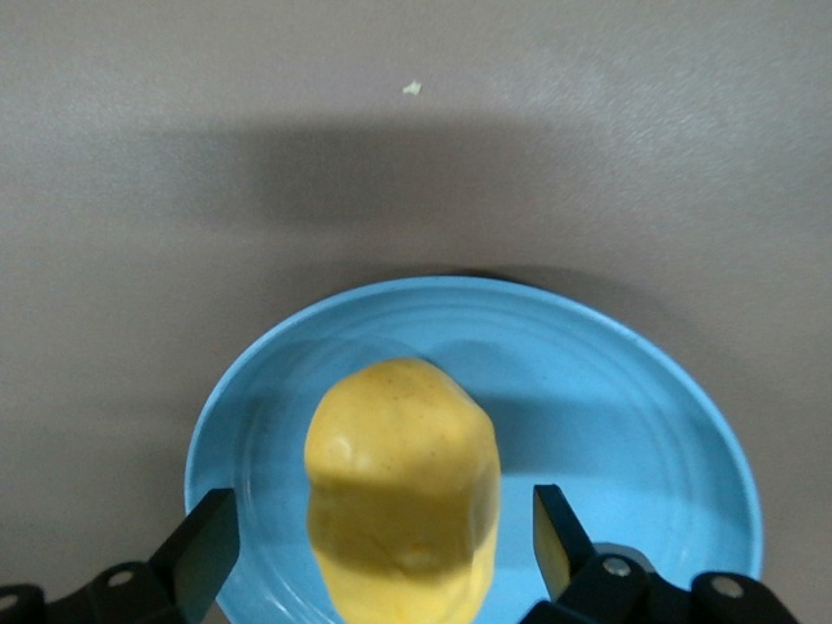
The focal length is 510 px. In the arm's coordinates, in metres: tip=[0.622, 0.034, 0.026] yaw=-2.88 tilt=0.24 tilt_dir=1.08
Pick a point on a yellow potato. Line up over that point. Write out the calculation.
Yellow potato: pixel (399, 454)
Where the gripper would land: (385, 497)
Offset right in the image ≈ 0.008 m
Offset up in the image ≈ 0.027 m
Image right, in the arm's axes = (cos(yaw), sin(yaw)) = (cos(-2.88), sin(-2.88)) = (-0.966, -0.259)
Image up, in the arm's axes = (-sin(yaw), cos(yaw)) = (0.259, -0.966)
Move = offset right × image right + offset up × image up = 0.008 × (-0.966, -0.259) + 0.027 × (0.259, -0.966) = (-0.001, -0.028) m
New position = tip + move = (0.622, 0.034) + (-0.001, -0.028) = (0.621, 0.006) m
Distance to move = √((-0.001)² + (-0.028)²) = 0.028 m
Lined up before moving (within 0.02 m)? 0.028 ≥ 0.02, so no
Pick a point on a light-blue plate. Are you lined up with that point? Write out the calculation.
Light-blue plate: pixel (599, 416)
Where the gripper would land: (385, 497)
Offset right in the image ≈ 0.070 m
Offset up in the image ≈ 0.021 m
Image right, in the arm's axes = (cos(yaw), sin(yaw)) = (cos(-2.88), sin(-2.88)) = (-0.966, -0.259)
Image up, in the arm's axes = (-sin(yaw), cos(yaw)) = (0.259, -0.966)
Move = offset right × image right + offset up × image up = 0.070 × (-0.966, -0.259) + 0.021 × (0.259, -0.966) = (-0.062, -0.038) m
New position = tip + move = (0.622, 0.034) + (-0.062, -0.038) = (0.560, -0.004) m
Distance to move = √((-0.062)² + (-0.038)²) = 0.073 m
Lined up (within 0.02 m)? 0.073 ≥ 0.02, so no
